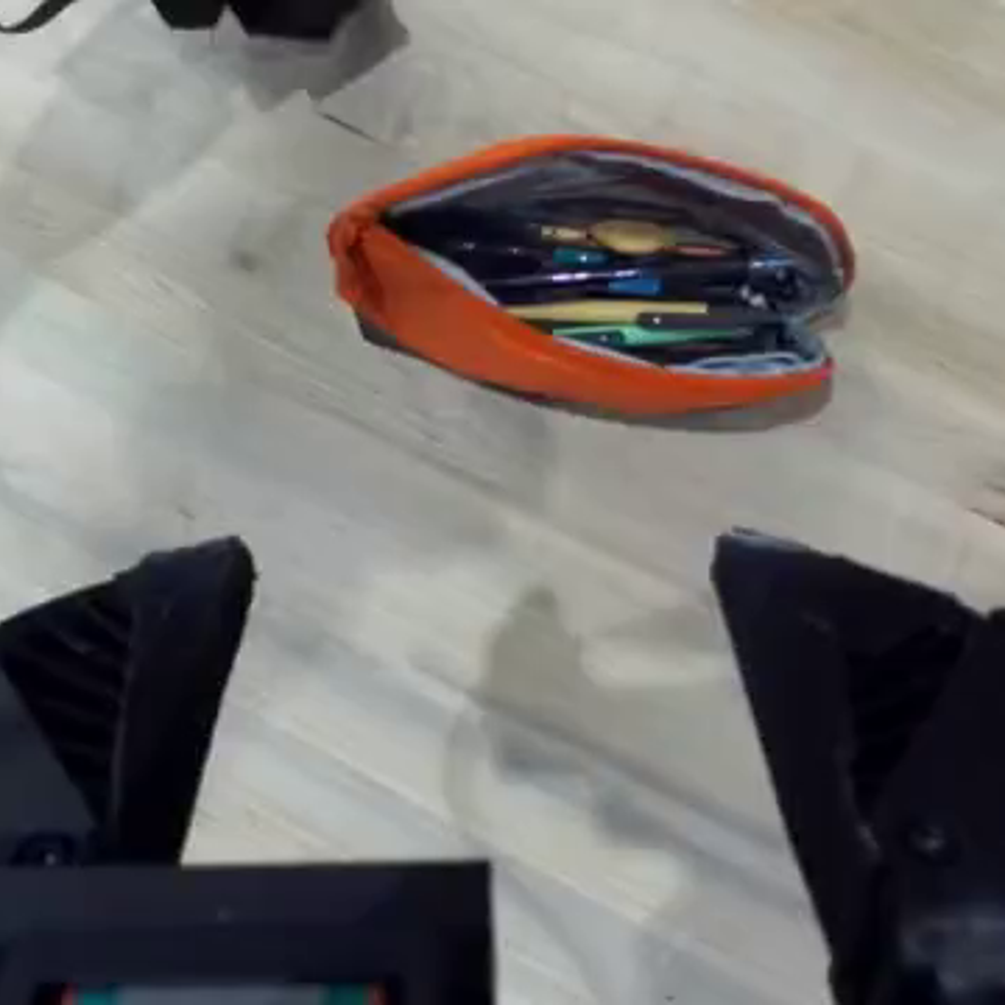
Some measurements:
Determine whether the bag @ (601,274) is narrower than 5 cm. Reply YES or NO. NO
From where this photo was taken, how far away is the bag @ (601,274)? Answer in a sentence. From the lens, the bag @ (601,274) is about 45.4 cm away.
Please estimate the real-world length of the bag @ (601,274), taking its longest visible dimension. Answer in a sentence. In the real world, the longest dimension of the bag @ (601,274) is about 23.7 cm.
